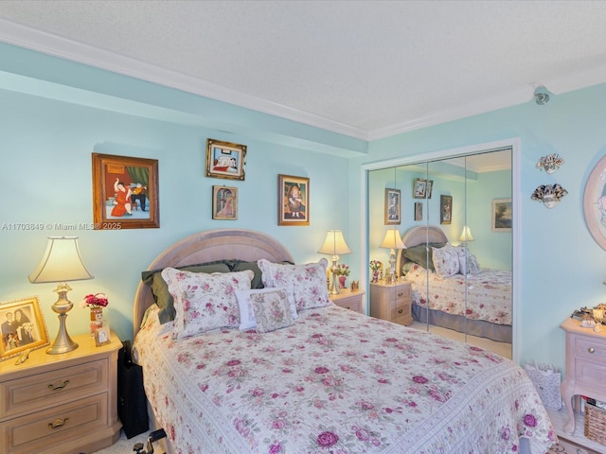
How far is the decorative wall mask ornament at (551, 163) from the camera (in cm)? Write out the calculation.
Edges: (536, 163), (563, 163)
True span ≈ 21.1 cm
Apparent span = 563 - 536 = 27 px
Focal length ≈ 320 px
Distance from the camera = focal length * true span / apparent span = 320 * 21.1 / 27 = 250.1 cm
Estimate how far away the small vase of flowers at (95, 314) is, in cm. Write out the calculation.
Edges: (93, 293), (93, 335)
True span ≈ 28.5 cm
Apparent span = 335 - 293 = 42 px
Distance from the camera = focal length * true span / apparent span = 320 * 28.5 / 42 = 217.1 cm
